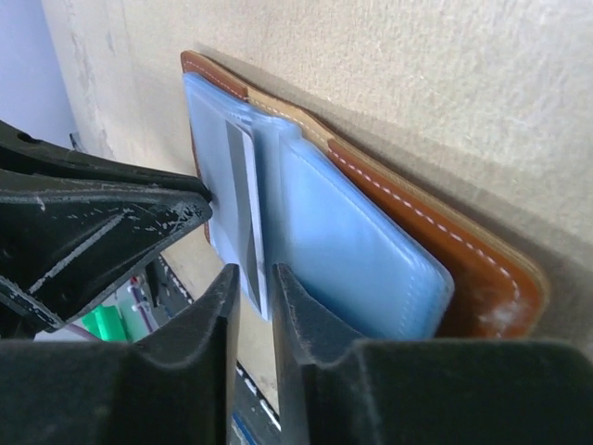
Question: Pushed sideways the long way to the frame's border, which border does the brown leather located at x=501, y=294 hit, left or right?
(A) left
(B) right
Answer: A

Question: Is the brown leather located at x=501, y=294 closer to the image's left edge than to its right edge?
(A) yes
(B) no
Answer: B

